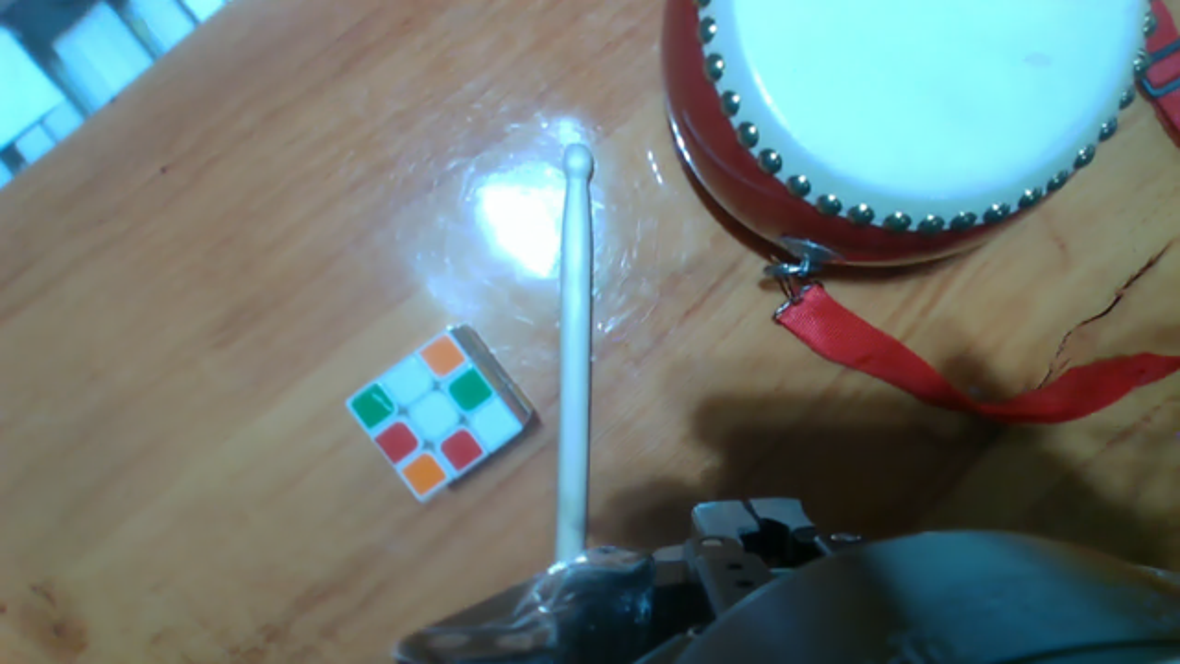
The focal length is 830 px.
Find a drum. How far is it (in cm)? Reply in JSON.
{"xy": [887, 122], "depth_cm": 29.5}
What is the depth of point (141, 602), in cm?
41.4
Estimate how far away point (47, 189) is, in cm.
40.6
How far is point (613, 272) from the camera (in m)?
0.409
